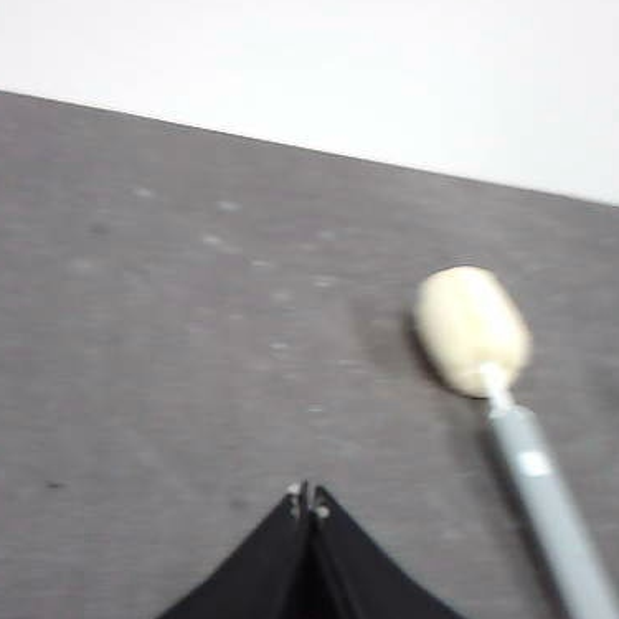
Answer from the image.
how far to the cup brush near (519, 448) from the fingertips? 0.253 meters.
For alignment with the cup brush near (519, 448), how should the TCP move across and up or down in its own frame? Right by 0.102 meters, down by 0.095 meters.
